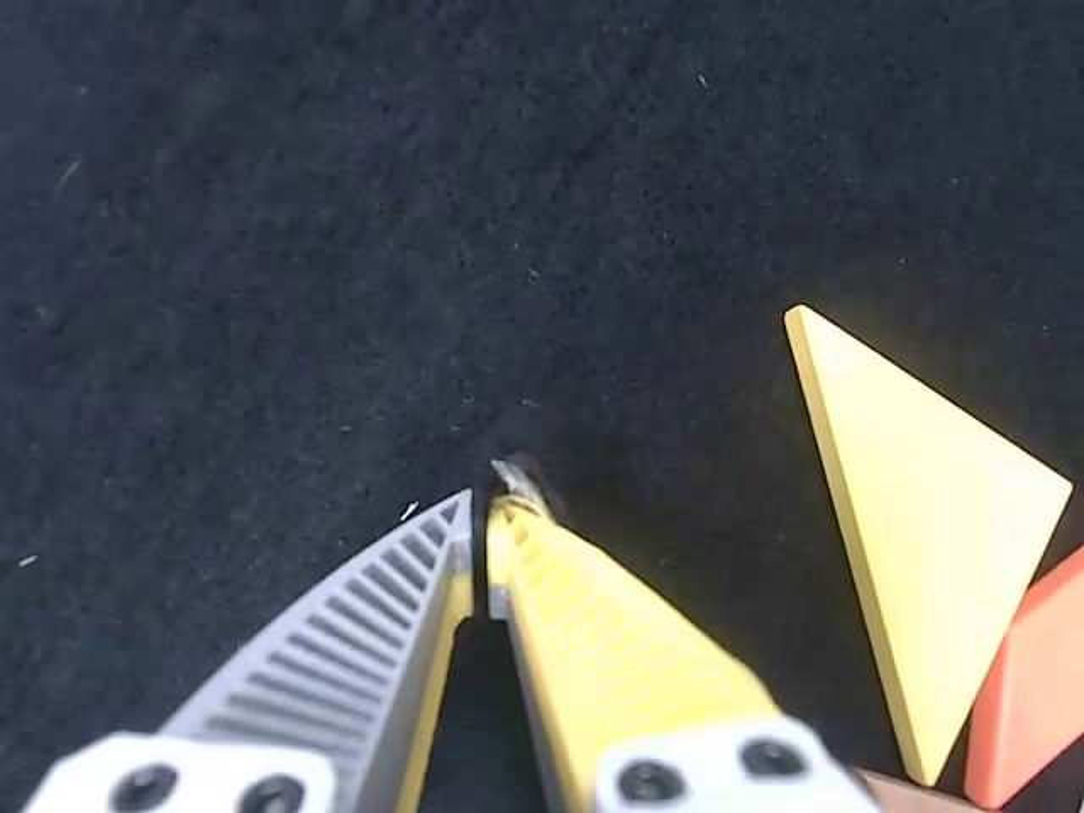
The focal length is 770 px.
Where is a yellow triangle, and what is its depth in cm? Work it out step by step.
Pixel: (915, 527)
Endpoints: (845, 551), (1070, 490)
Apparent size = sqrt((1070 - 845)^2 + (551 - 490)^2) = 233 px
Actual size ≈ 4.8 cm
Depth = focal length * actual size / apparent size = 770 * 4.8 / 233 = 15.9 cm
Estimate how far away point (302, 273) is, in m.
0.150
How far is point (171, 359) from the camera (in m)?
0.144
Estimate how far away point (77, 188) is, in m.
0.147
